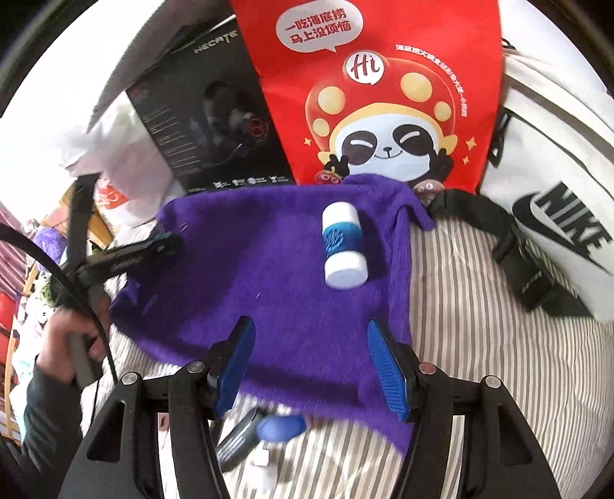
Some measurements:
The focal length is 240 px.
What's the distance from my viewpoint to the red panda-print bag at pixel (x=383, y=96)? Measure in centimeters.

16.6 cm

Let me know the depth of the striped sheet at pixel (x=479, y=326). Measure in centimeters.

16.4 cm

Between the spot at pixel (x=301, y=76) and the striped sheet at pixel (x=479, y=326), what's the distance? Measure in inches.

10.9 in

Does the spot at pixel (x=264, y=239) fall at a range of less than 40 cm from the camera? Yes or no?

Yes

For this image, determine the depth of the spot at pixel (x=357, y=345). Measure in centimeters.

18.0 cm

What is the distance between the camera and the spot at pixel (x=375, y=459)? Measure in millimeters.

127 mm

